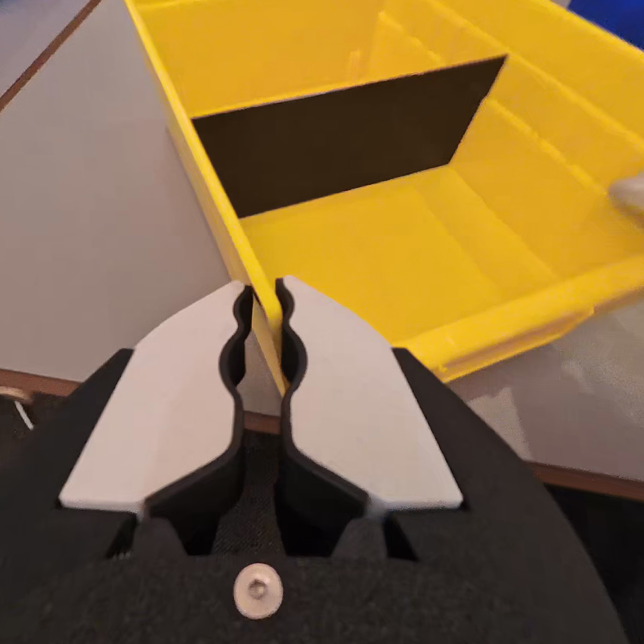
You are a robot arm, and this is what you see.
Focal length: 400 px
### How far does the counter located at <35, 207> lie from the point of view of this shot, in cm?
24.6cm

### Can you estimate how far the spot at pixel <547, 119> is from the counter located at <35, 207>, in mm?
323mm

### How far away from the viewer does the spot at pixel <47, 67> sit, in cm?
32.8cm

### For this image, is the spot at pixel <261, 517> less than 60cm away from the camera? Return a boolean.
False

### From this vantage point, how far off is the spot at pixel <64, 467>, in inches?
2.5in

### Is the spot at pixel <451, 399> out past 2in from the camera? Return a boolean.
True

